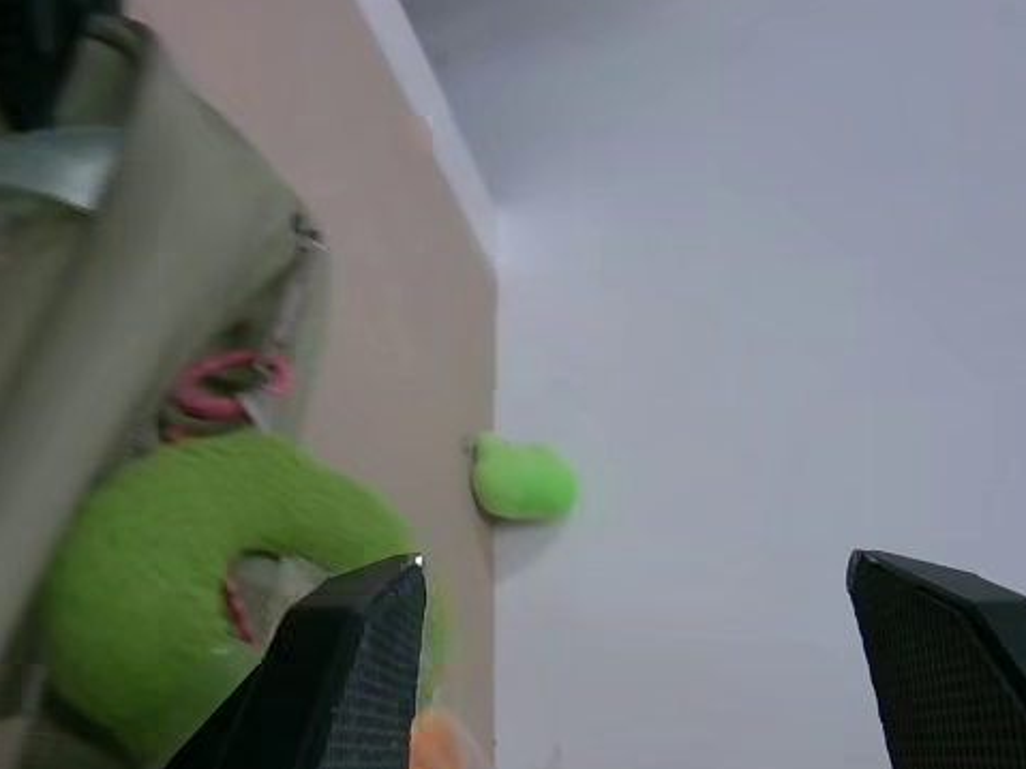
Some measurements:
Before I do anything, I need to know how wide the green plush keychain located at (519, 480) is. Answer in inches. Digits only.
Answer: 3.6
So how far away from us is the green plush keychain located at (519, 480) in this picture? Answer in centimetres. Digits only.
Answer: 73.1
